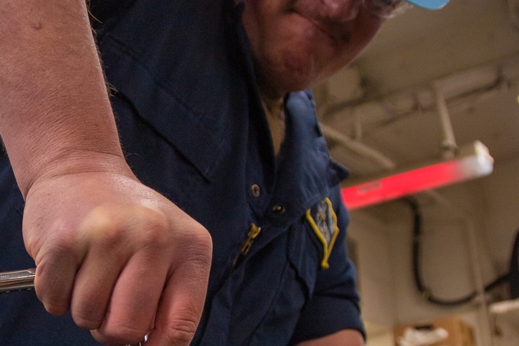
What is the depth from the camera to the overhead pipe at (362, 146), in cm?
379.3
